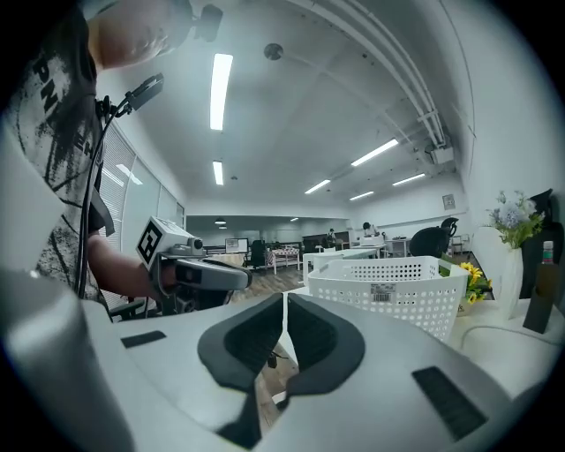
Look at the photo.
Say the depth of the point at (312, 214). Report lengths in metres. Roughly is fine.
6.24
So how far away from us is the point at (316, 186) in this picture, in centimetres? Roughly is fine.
442
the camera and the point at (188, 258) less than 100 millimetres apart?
No.
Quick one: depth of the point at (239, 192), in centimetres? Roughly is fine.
496
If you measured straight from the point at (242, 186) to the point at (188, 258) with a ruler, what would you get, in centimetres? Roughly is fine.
530
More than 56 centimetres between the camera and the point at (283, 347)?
No.
